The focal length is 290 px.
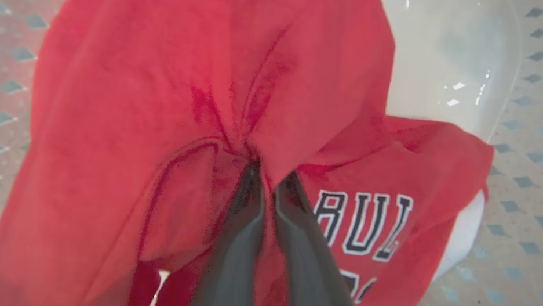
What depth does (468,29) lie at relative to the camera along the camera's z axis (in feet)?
0.481

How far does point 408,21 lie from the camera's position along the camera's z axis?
153 millimetres

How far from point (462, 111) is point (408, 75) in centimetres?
3.4

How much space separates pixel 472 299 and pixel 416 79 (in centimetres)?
11.2

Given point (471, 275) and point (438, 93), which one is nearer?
point (471, 275)

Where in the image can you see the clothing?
(196, 94)

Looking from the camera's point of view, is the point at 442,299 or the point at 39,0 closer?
the point at 39,0

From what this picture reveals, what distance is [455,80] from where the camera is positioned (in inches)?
6.01

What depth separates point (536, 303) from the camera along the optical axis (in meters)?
0.092

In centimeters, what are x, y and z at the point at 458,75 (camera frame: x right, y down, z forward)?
(10.3, -4.3, 15.2)

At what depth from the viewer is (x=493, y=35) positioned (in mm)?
138

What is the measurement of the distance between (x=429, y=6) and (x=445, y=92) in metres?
0.048

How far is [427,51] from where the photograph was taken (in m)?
0.155

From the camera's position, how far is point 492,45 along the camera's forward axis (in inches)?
5.44

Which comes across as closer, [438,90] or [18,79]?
[18,79]

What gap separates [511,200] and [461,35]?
9.1cm

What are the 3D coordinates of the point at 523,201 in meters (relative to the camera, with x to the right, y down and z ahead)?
(0.101, 0.019, 0.109)

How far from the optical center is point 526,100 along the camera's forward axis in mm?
120
